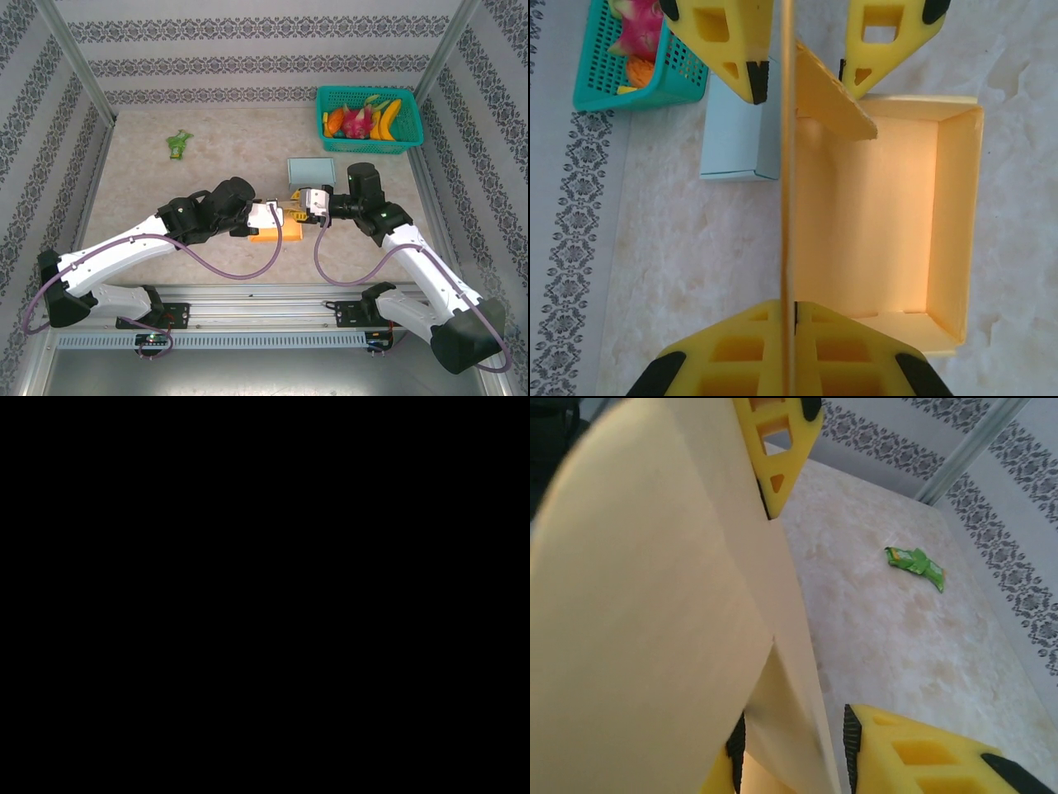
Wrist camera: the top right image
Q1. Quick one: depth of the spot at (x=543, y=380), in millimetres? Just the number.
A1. 528

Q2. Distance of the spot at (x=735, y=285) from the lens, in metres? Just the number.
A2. 0.430

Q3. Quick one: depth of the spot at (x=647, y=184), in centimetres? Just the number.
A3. 58.0

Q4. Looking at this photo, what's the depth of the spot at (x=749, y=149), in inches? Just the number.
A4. 15.3

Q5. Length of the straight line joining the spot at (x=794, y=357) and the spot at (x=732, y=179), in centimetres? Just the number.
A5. 37.8

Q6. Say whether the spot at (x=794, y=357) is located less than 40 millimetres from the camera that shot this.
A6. nope

